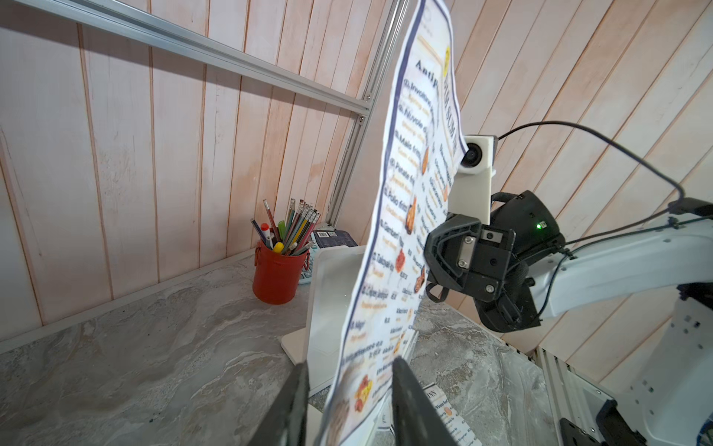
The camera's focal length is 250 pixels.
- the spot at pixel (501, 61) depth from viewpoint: 60.9 centimeters
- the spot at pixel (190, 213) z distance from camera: 47.6 centimeters
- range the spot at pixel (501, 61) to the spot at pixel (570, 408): 75.5 centimeters
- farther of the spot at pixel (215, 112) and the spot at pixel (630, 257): The spot at pixel (215, 112)
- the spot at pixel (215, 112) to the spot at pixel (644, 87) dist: 83.7 centimeters
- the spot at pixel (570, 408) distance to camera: 53.4 centimeters
